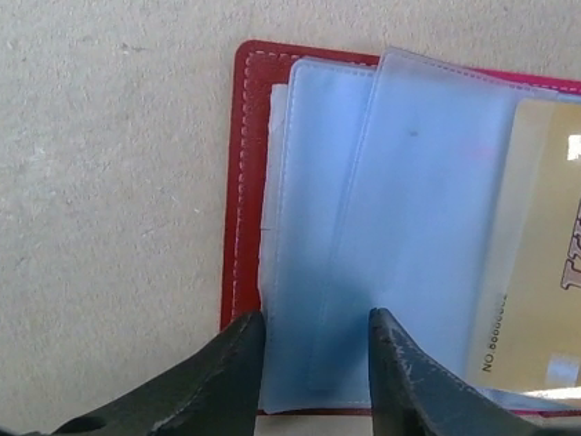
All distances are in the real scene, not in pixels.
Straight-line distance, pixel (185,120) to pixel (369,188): 0.052 metres.
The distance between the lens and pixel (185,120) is 0.146 metres.
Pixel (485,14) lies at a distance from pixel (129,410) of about 0.133 metres.
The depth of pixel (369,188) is 0.144 metres.
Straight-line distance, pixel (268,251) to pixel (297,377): 0.037 metres.
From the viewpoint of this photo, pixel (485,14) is 0.146 metres away.
